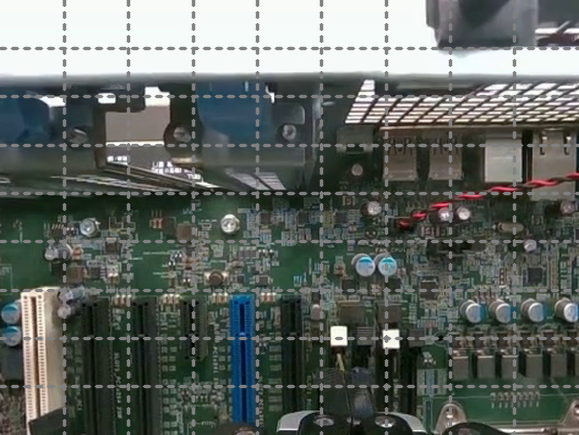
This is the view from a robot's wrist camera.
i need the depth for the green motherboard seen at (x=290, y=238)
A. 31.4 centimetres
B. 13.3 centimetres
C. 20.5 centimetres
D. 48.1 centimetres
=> C.
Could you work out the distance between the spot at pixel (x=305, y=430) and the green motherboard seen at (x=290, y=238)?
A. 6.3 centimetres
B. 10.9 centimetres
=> B.
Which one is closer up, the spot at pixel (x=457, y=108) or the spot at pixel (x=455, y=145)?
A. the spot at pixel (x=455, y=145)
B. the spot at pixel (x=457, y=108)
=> B.
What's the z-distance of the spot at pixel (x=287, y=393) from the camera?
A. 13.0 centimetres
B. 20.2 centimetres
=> B.
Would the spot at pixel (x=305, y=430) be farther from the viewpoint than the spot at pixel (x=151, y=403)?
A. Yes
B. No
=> B.
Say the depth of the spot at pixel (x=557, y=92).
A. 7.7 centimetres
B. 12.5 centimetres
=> B.
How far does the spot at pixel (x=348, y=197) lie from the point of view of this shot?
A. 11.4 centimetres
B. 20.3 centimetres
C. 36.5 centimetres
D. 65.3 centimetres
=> B.
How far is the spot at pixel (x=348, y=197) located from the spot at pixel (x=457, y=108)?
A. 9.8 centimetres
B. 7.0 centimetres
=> B.
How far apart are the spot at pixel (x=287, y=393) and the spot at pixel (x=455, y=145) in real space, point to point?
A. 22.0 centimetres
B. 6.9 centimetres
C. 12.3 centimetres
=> C.
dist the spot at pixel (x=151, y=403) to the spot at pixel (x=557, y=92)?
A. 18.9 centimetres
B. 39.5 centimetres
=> A.
